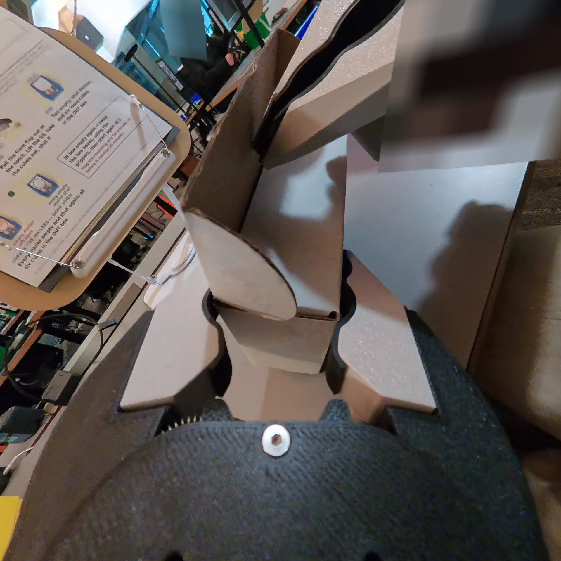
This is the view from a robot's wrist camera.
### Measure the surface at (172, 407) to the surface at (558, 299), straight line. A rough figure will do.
11 in.

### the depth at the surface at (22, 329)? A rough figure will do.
54 in.

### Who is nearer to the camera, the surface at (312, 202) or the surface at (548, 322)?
The surface at (312, 202).

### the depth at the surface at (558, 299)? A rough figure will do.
7 in.

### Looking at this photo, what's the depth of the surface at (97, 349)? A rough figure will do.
21 in.

